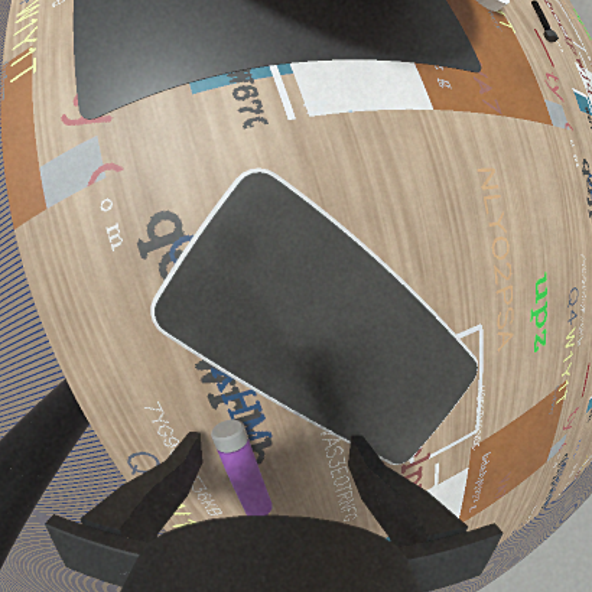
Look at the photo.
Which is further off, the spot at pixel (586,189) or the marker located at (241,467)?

The spot at pixel (586,189).

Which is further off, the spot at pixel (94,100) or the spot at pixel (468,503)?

The spot at pixel (468,503).

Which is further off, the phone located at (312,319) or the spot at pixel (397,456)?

The spot at pixel (397,456).

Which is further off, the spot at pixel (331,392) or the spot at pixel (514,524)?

The spot at pixel (514,524).

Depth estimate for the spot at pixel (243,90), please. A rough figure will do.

About 107 mm.

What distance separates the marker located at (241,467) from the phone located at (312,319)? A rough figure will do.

About 73 mm.

